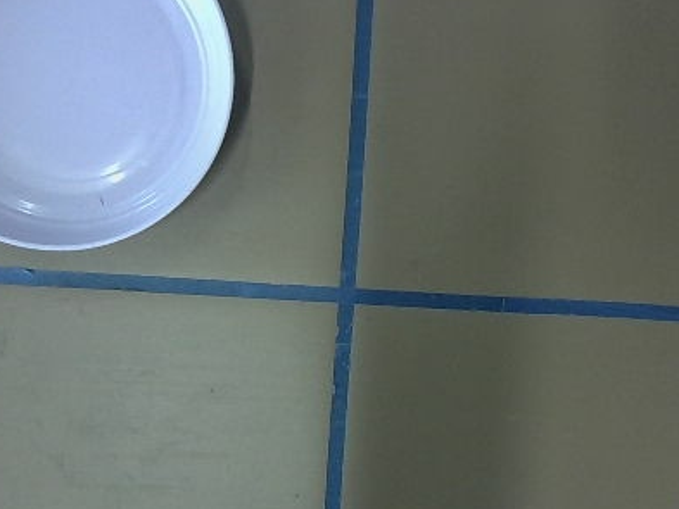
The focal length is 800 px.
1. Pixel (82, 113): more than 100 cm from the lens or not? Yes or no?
No.
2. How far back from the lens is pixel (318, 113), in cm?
48.2 cm.
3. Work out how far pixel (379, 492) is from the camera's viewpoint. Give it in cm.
50.5 cm.
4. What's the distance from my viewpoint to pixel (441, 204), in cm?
48.7 cm.
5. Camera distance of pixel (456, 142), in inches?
19.0 in.
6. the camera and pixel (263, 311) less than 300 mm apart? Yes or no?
No.
